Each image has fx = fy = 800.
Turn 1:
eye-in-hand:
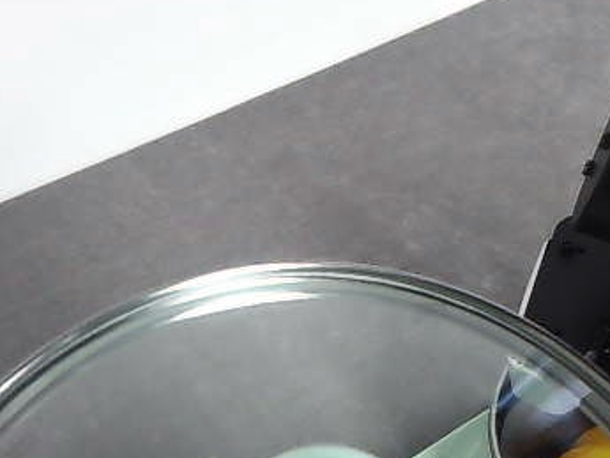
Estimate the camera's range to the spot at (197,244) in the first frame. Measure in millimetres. 605 millimeters
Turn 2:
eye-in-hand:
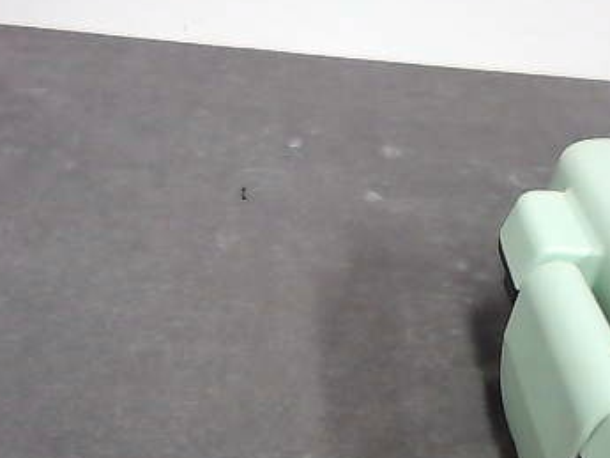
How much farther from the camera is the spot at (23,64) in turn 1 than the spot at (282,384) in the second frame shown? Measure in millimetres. 262 millimeters
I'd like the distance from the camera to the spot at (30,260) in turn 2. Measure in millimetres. 381 millimeters
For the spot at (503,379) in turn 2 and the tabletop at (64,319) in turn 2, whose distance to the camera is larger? the tabletop at (64,319) in turn 2
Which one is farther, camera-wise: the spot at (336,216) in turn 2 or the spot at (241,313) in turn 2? the spot at (336,216) in turn 2
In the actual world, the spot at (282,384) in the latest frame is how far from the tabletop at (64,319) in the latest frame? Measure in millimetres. 100 millimeters
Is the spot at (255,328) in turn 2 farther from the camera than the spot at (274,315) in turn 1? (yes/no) yes
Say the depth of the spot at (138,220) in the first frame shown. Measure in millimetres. 623 millimeters
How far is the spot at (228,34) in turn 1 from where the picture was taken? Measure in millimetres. 680 millimeters
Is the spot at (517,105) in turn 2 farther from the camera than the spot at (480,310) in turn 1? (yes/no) yes
